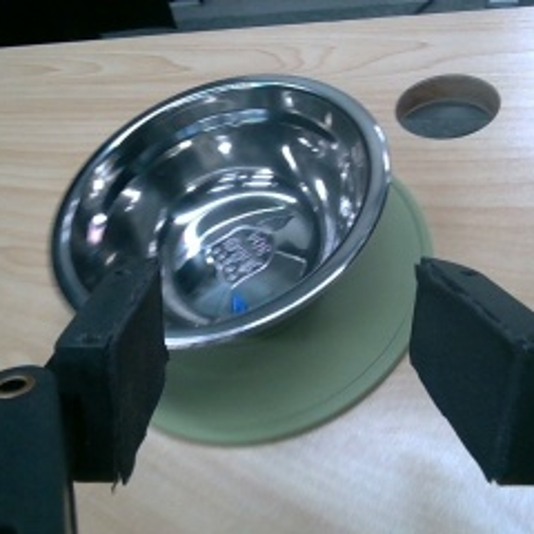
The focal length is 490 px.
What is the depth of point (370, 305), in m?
0.191
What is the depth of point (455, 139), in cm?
23.4
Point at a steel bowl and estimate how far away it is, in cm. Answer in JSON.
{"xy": [232, 188], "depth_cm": 24.1}
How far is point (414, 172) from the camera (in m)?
0.228
